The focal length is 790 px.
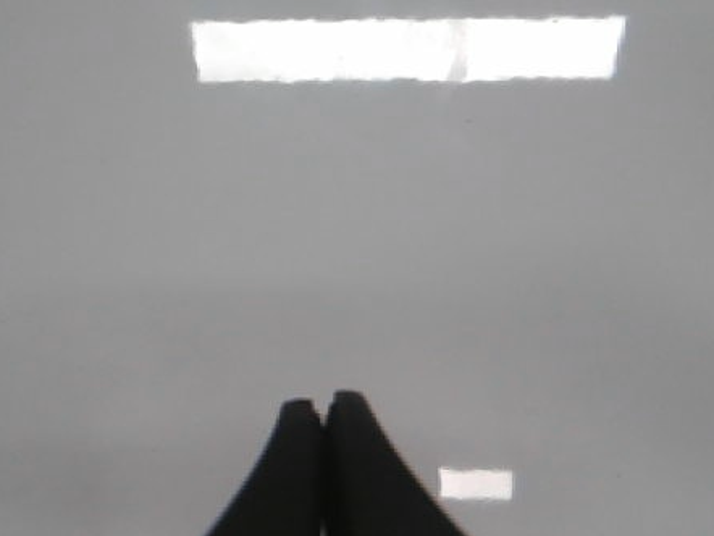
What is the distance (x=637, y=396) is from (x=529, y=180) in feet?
0.318

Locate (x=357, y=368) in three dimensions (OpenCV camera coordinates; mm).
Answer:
(0, 41, 320)

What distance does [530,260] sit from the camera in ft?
1.079

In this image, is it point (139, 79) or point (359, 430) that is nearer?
point (359, 430)

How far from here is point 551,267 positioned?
12.95 inches

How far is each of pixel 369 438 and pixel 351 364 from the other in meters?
0.220

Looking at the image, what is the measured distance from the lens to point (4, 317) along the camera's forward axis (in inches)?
12.47

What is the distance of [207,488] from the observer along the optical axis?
311 millimetres

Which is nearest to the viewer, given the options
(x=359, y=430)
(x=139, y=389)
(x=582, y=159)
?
(x=359, y=430)

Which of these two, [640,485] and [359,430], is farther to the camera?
[640,485]

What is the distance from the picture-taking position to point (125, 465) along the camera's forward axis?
31.1 centimetres

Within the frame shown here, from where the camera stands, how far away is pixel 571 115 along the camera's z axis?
0.338m

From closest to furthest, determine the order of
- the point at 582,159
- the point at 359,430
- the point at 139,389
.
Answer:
the point at 359,430, the point at 139,389, the point at 582,159

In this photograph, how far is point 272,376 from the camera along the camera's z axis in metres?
0.318

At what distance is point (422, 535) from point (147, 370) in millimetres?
254

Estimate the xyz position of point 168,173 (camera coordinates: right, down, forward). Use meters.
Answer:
(-0.079, -0.040, 0.328)

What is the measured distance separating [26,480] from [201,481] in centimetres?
6.8

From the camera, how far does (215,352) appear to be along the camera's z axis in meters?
0.318

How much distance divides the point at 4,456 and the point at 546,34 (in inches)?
11.10

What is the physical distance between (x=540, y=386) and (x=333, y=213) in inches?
4.28

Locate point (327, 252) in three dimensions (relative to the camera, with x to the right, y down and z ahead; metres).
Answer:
(-0.012, -0.006, 0.326)

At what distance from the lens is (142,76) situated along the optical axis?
333 mm

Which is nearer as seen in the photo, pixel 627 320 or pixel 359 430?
pixel 359 430
